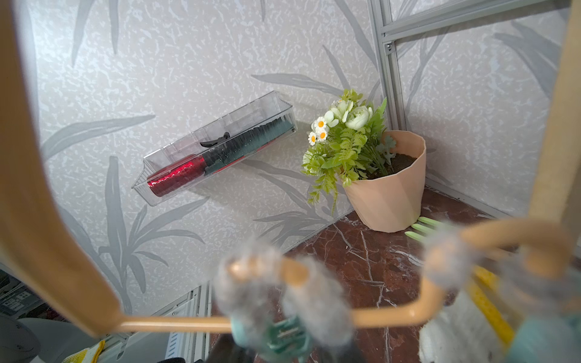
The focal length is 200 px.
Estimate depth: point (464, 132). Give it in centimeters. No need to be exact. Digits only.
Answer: 46
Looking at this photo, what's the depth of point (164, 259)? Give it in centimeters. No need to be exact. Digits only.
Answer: 61
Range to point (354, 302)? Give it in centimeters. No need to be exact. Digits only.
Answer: 44
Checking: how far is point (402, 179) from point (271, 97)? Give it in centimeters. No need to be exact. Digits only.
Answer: 35
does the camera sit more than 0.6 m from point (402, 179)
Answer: no
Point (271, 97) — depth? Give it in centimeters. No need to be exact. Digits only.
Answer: 51
